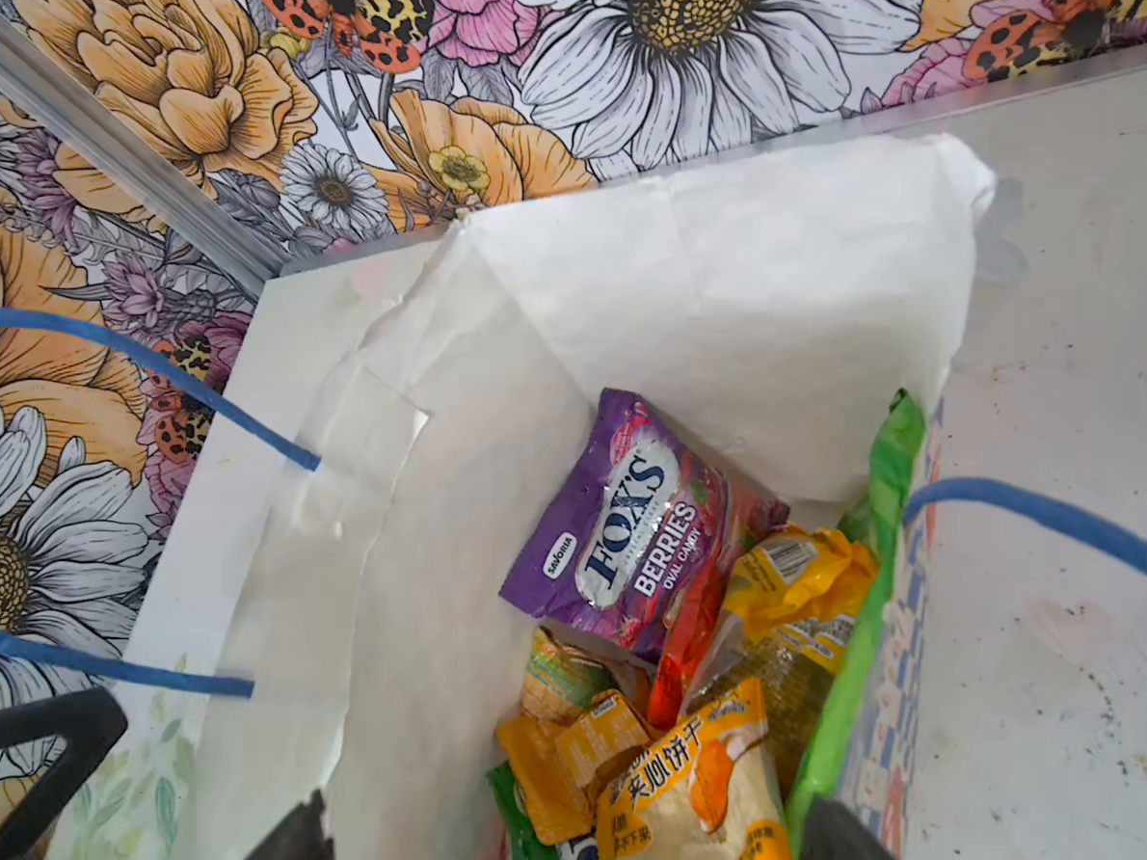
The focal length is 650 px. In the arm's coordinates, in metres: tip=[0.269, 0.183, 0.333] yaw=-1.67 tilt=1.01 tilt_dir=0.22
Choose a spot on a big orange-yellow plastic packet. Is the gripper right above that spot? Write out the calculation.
Big orange-yellow plastic packet: at (697, 820)
Going straight down, the gripper lands at: (819, 823)
Gap right in the image ≈ -0.026 m
Gap up in the image ≈ 0.002 m
Image right, in the arm's axes = (cos(yaw), sin(yaw)) = (cos(-1.67), sin(-1.67)) = (-0.099, -0.995)
Image up, in the arm's axes = (-sin(yaw), cos(yaw)) = (0.995, -0.099)
Move = gap right * image right + gap up * image up = -0.026 * (-0.099, -0.995) + 0.002 * (0.995, -0.099) = (0.005, 0.026) m
Target = tip + move = (0.269, 0.183) + (0.005, 0.026) = (0.274, 0.209) m
Length of the move = sqrt(0.005^2 + 0.026^2) = 0.026 m
Lined up (within 0.02 m)? 0.026 >= 0.02, so no
